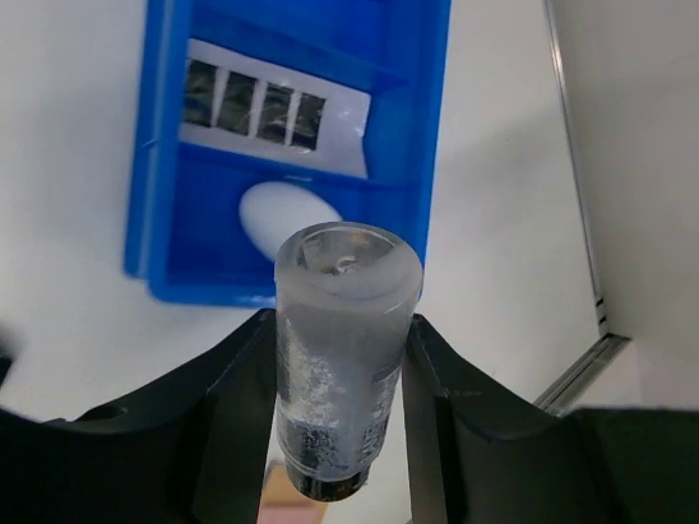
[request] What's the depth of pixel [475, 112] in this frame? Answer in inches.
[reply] about 20.4in
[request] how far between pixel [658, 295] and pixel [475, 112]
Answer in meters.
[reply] about 0.398m
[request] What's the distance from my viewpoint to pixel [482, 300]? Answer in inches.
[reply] about 21.5in
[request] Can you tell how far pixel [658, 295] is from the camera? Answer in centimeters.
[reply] about 68.4cm
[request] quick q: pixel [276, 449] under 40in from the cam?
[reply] yep
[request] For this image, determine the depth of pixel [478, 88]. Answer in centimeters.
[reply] about 51.8cm
